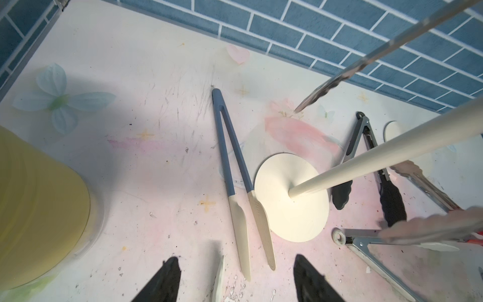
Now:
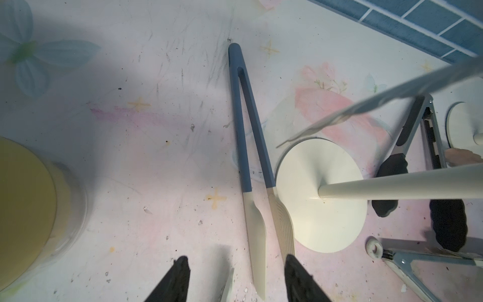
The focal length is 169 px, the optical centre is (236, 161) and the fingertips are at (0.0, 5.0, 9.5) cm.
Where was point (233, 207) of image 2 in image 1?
[221, 209]
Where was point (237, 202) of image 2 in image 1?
[224, 205]
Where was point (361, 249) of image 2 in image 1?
[328, 238]
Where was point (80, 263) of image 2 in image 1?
[98, 260]
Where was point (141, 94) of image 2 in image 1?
[147, 127]
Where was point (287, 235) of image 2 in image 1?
[264, 228]
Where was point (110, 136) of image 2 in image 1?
[123, 159]
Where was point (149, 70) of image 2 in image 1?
[152, 110]
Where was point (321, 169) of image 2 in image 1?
[289, 176]
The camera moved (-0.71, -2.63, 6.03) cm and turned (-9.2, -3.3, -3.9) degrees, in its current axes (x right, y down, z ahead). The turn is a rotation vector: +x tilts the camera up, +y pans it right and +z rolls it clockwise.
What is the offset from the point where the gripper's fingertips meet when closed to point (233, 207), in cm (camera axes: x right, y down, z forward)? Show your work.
Same point in image 1: (221, 209)
Lens distortion: small
Without the rotation = (221, 209) rotated by (9.2, 3.3, 3.9) degrees = (229, 180)
Disparity in y = 180 − 207 = -27 px
Pixels from centre = 180 − 161 = 19 px
Depth = (focal length × move down − pixels from centre × move ahead) ÷ disparity = (169 × (-2.63) − 19 × 6.03) ÷ (-27) = (-444.47 − 114.57) ÷ (-27) = -559.04 ÷ (-27) = 20.7 cm
Right of the camera ≈ -0.3 cm
Down from the camera ≈ 5.2 cm
Offset = (right, down, depth) − fingertips = (-0.3, 5.2, 20.7) − (0.0, 5.0, 9.5) = (-0.3, 0.2, 11.2) cm
If I closed now, would that point be between the fingertips? no
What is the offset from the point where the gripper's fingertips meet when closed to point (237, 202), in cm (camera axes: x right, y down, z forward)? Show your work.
Same point in image 1: (224, 205)
Lens distortion: small
Without the rotation = (224, 205) rotated by (9.2, 3.3, 3.9) degrees = (232, 176)
Disparity in y = 176 − 202 = -26 px
Pixels from centre = 176 − 161 = 15 px
Depth = (focal length × move down − pixels from centre × move ahead) ÷ disparity = (169 × (-2.63) − 15 × 6.03) ÷ (-26) = (-444.47 − 90.45) ÷ (-26) = -534.92 ÷ (-26) = 20.6 cm
Right of the camera ≈ 0.1 cm
Down from the camera ≈ 4.7 cm
Offset = (right, down, depth) − fingertips = (0.1, 4.7, 20.6) − (0.0, 5.0, 9.5) = (0.1, -0.3, 11.1) cm
If I closed now, would that point be between the fingertips? no
